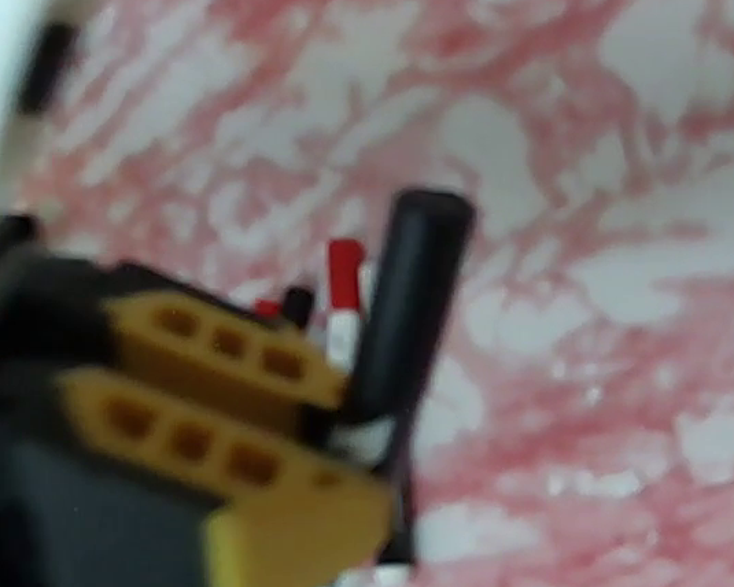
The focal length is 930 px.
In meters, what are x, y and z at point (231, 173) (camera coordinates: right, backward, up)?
(-0.079, -0.531, 0.070)

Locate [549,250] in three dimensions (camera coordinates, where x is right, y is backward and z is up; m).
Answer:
(0.074, -0.369, 0.017)

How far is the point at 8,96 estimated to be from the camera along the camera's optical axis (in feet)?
0.419

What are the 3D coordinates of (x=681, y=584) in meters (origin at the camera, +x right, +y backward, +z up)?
(0.109, -0.290, -0.101)

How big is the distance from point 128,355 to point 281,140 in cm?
34.3

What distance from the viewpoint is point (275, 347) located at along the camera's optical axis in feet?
0.635

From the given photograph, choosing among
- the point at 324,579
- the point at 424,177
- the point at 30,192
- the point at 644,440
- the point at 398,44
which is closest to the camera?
the point at 324,579

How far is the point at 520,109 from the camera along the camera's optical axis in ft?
1.306

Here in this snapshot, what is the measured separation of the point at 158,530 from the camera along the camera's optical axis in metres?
0.149

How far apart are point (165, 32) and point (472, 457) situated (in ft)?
1.391

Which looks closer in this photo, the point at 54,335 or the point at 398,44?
the point at 54,335

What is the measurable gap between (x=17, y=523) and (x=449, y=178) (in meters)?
0.293

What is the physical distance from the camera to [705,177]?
328mm

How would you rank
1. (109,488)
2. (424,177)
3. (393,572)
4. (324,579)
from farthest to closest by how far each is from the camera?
(424,177), (393,572), (324,579), (109,488)

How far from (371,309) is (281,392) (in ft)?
0.106

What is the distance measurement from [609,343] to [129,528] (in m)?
0.231

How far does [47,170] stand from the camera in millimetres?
706

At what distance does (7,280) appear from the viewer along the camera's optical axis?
0.181 m

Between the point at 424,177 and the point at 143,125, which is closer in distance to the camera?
the point at 424,177

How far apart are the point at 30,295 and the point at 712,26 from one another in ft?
0.939

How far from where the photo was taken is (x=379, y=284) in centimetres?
15.8

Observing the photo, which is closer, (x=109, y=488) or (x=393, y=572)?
(x=109, y=488)

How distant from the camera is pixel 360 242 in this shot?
1.454 ft
